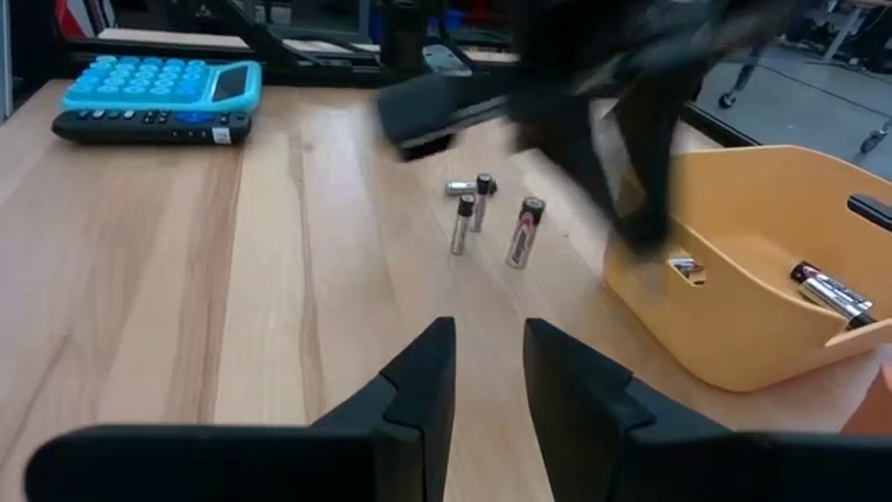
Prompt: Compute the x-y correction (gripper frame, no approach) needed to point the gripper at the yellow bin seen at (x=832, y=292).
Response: right 0.254 meters; down 0.078 meters

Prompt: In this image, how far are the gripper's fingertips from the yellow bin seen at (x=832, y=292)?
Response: 0.323 meters

